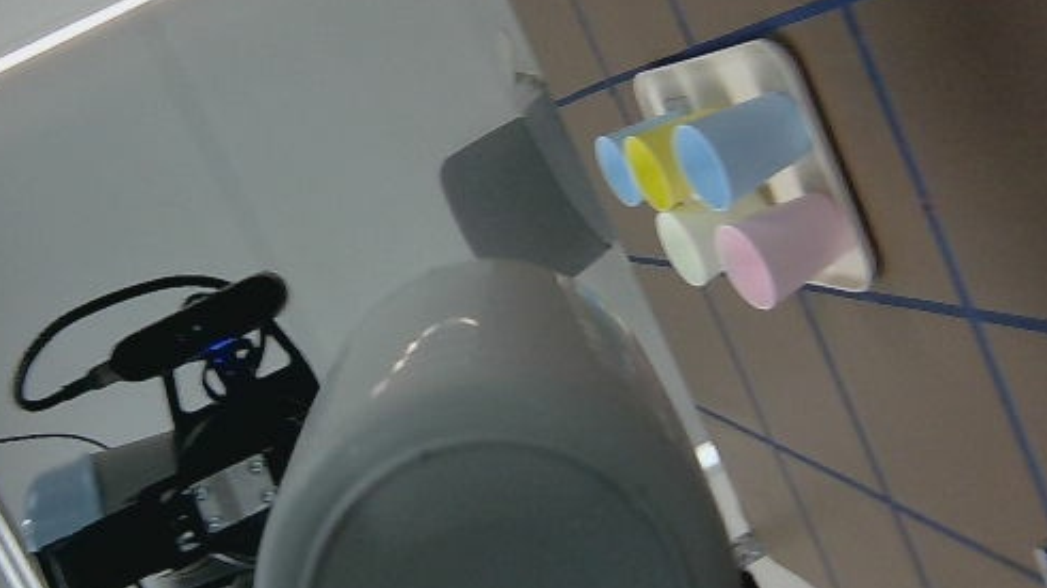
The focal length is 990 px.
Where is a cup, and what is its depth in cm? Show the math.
Position in the image: (781, 246)
Edges: (729, 278), (834, 204)
Size in the image = sqrt((834 - 729)**2 + (278 - 204)**2) = 128 px
Physical size ~ 9.8 cm
Depth = focal length * physical size / size in the image = 990 * 9.8 / 128 = 75.8 cm
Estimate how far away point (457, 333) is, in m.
0.156
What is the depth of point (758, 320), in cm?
106.4
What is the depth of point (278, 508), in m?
0.141
